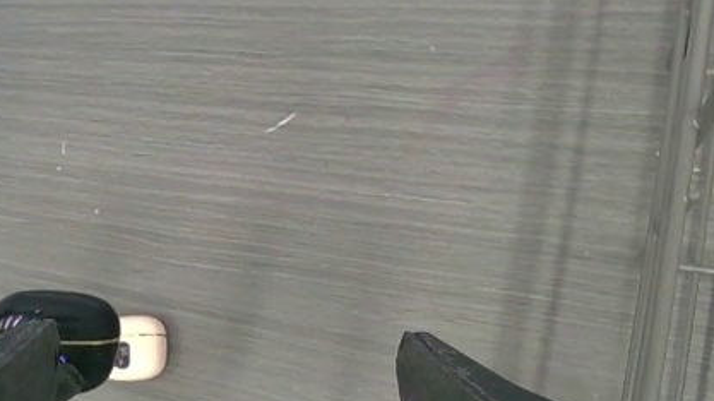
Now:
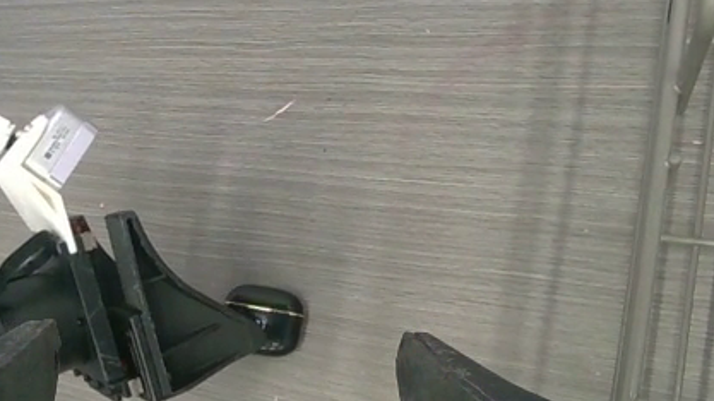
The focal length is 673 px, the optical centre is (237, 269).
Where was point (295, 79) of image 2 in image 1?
[297, 91]
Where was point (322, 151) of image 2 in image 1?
[324, 165]
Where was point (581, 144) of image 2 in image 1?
[582, 167]
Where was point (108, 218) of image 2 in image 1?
moved
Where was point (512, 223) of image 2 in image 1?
[513, 244]
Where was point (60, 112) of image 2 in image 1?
moved
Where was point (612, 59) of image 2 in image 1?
[614, 83]
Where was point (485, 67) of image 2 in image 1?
[489, 87]
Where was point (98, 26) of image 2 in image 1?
[96, 29]
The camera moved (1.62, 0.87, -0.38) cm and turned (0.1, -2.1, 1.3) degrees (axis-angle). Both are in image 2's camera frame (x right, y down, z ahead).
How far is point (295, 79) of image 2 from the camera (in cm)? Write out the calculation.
In image 1: (297, 91)
Lens distortion: small
Corrected for the turn = (297, 91) rotated by (-0.1, 2.1, -1.3) degrees = (318, 90)
Disparity in x = 318 - 295 = 23 px
Pixels from centre = 318 - 237 = 81 px
Depth = (focal length * move right - pixels from centre * move ahead) / disparity = (673 * 1.62 - 81 * (-0.38)) / 23 = (1090.26 - (-30.78)) / 23 = 1121.04 / 23 = 48.7 cm
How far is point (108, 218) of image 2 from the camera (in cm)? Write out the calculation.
In image 1: it moved, so can't triangulate
Depth ~ 33.8 cm
